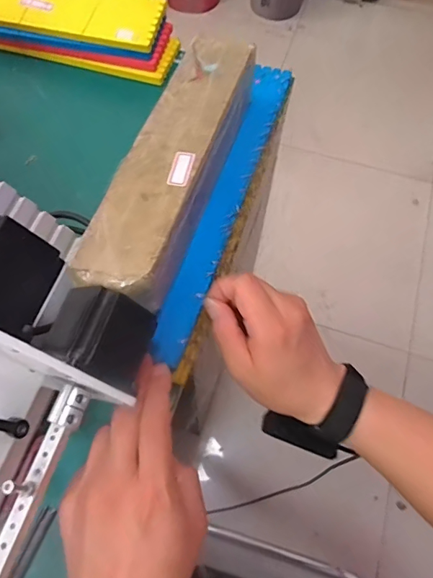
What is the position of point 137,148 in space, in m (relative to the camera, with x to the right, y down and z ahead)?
(-0.064, -0.113, 0.354)

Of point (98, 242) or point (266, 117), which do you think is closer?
point (98, 242)

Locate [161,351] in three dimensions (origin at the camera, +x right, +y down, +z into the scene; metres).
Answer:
(-0.044, 0.048, 0.349)

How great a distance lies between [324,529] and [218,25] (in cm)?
188.0

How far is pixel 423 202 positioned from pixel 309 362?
46.15 inches

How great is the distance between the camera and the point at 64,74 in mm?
635

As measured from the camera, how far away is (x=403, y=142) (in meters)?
1.51

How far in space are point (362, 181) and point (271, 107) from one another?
1.07 metres

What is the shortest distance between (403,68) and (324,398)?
169.9 cm

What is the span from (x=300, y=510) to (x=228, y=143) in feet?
3.32

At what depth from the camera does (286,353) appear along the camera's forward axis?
33.4 centimetres

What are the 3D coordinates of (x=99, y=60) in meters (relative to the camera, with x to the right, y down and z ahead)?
(-0.159, -0.310, 0.589)

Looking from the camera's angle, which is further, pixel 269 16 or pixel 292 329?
pixel 269 16

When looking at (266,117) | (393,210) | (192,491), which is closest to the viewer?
(192,491)

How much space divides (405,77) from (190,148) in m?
1.62

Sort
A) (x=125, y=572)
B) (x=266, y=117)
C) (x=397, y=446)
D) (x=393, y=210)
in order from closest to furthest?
1. (x=125, y=572)
2. (x=397, y=446)
3. (x=266, y=117)
4. (x=393, y=210)

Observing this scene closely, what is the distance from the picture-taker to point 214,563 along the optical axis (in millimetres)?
1069

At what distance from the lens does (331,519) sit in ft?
3.58

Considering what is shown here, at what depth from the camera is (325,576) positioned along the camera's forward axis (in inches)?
42.12

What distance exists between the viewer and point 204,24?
6.143 ft

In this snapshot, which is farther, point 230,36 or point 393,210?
point 230,36

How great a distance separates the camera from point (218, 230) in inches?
15.59

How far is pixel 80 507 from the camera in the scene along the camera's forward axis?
1.010 ft
